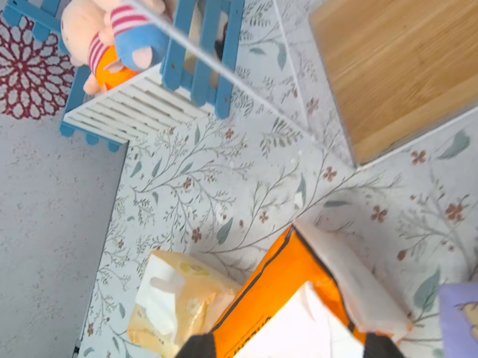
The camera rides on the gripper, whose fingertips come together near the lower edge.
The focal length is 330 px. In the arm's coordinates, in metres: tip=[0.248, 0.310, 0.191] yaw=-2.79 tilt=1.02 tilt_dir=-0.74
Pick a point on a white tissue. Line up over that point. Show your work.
White tissue: pixel (288, 340)
Going straight down, the gripper lands at: (448, 334)
Gap right in the picture ≈ -0.084 m
Gap up in the picture ≈ -0.003 m
Picture right, in the arm's axes = (cos(yaw), sin(yaw)) = (cos(-2.79), sin(-2.79)) = (-0.939, -0.344)
Picture up, in the arm's axes = (-sin(yaw), cos(yaw)) = (0.344, -0.939)
Move = gap right × picture right + gap up × picture up = -0.084 × (-0.939, -0.344) + (-0.003) × (0.344, -0.939) = (0.078, 0.032) m
Goal = tip + move = (0.248, 0.310) + (0.078, 0.032) = (0.326, 0.342) m
Length of the move = √(0.078² + 0.032²) = 0.084 m
Lined up before moving (within 0.02 m)? 0.084 ≥ 0.02, so no
